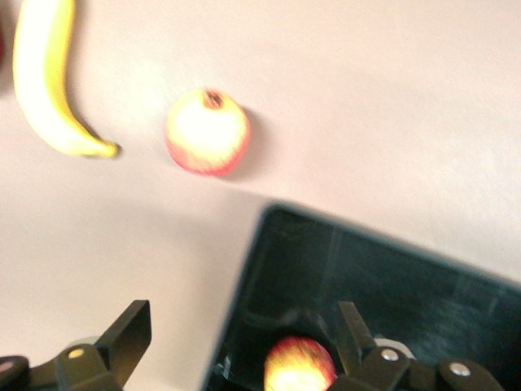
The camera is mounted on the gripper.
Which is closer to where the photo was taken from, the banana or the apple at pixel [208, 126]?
The apple

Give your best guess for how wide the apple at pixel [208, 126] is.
0.073 metres

